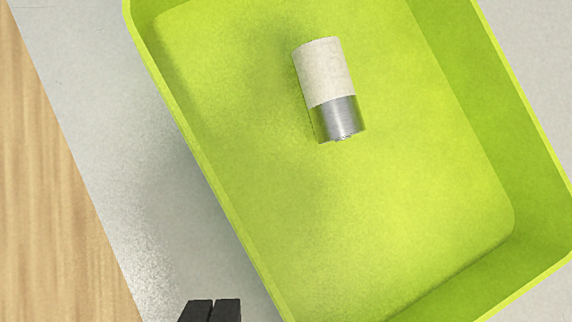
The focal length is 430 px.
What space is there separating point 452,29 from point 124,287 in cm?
21.5

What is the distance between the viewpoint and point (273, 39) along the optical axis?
236 millimetres

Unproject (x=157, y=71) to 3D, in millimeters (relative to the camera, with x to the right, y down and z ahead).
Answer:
(-53, -37, 179)

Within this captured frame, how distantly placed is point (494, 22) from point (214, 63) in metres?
0.17

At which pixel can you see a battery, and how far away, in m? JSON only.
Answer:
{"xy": [328, 89], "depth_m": 0.213}

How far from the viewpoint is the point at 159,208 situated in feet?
0.73

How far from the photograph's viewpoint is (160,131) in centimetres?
22.4

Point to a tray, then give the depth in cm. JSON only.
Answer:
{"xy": [384, 194], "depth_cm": 24.2}

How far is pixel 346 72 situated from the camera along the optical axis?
0.22 metres

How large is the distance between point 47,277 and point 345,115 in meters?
0.16

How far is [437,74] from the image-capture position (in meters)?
0.25

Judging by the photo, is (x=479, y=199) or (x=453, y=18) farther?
(x=479, y=199)

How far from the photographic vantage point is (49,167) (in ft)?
0.70

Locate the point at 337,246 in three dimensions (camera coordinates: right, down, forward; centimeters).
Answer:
(2.8, 4.6, 23.5)

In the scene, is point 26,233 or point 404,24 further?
point 404,24

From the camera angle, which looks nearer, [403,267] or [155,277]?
[155,277]

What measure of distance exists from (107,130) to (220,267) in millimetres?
91

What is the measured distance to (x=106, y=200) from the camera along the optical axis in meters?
0.22

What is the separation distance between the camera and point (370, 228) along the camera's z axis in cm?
23.9
